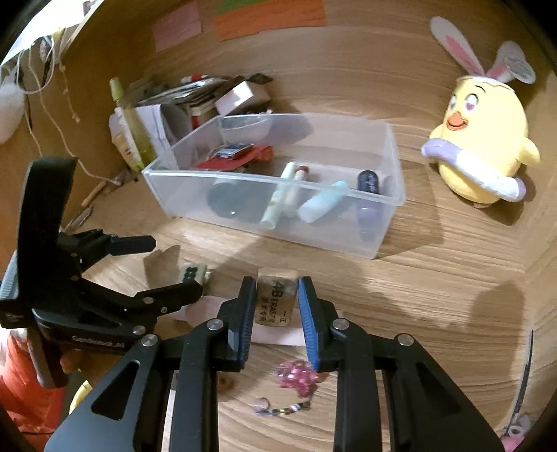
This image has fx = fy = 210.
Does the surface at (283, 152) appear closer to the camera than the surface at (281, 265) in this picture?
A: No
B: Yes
A: No

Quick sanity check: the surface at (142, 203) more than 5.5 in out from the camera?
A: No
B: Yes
B: Yes

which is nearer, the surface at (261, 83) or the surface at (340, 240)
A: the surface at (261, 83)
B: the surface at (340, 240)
B: the surface at (340, 240)

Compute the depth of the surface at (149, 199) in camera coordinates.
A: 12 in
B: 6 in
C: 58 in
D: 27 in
A: 12 in

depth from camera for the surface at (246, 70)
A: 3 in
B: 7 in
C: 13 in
C: 13 in

